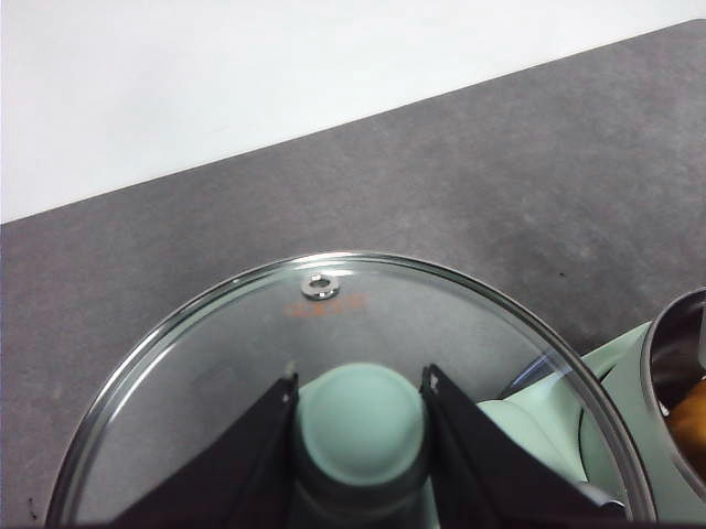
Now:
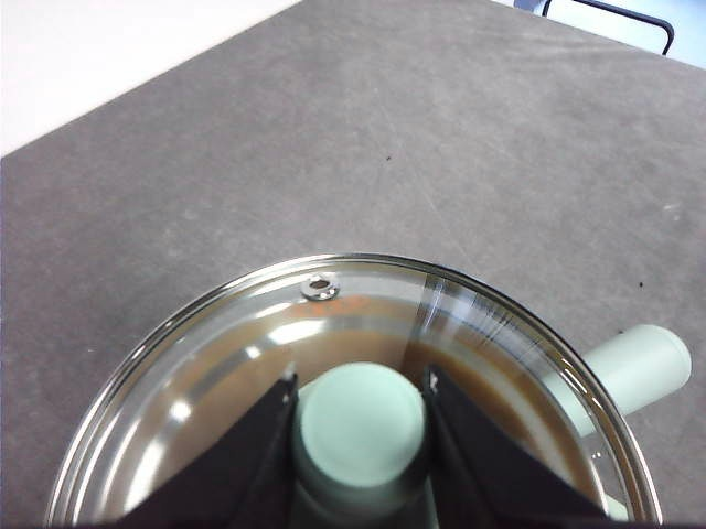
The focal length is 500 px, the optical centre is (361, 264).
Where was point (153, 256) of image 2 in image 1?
[514, 216]
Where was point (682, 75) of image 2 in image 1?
out of view
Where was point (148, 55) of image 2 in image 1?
[517, 55]
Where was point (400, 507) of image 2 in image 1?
on the gripper
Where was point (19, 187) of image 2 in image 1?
[414, 135]
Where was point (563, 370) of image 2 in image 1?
moved
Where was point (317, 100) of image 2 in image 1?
[651, 129]
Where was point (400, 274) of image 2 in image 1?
moved
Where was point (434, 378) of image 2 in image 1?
on the gripper
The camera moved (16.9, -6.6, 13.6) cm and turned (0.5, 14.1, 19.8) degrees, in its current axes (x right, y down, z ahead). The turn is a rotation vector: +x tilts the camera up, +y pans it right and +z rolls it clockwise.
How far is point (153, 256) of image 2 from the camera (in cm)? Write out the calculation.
Same point in image 1: (514, 216)
Lens distortion: small
Corrected for the turn = (514, 216) rotated by (-0.5, -14.1, -19.8) degrees = (365, 196)
Disparity in x = 365 - 153 = 212 px
Pixels from centre = 365 - 361 = 4 px
Depth = (focal length * move right - pixels from centre * move ahead) / disparity = (500 * 16.9 - 4 * 13.6) / 212 = (8450 - 54.4) / 212 = 8395.6 / 212 = 39.6 cm
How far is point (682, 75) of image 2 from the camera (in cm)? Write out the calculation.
Same point in image 1: out of view, so can't triangulate
Depth by eye ≈ 58.7 cm
